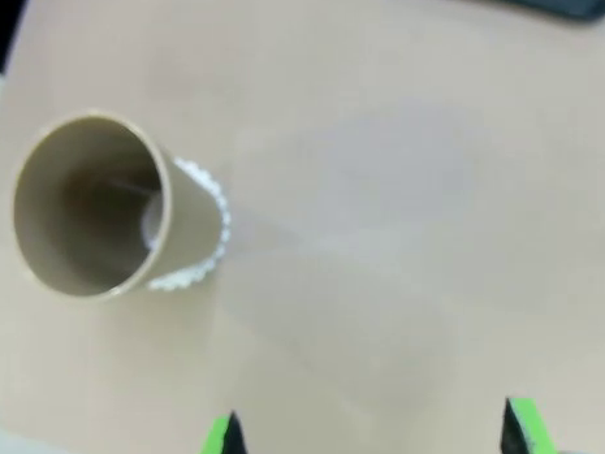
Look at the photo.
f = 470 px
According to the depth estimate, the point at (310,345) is 34.5 centimeters from the camera.
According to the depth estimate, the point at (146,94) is 36.2 centimeters from the camera.
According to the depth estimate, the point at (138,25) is 36.6 centimeters from the camera.
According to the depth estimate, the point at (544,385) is 33.4 centimeters from the camera.
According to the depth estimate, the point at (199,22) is 36.3 centimeters from the camera.
